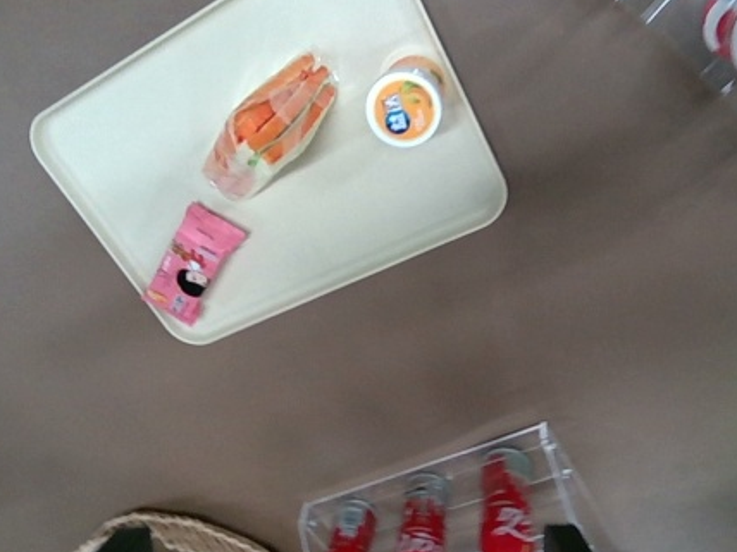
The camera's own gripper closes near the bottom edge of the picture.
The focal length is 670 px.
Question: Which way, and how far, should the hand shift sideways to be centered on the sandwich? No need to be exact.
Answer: left: 3 in

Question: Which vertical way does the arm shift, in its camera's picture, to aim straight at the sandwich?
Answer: up

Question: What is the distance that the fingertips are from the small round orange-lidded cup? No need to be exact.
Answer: 15 in

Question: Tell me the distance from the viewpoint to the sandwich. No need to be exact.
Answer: 19 in

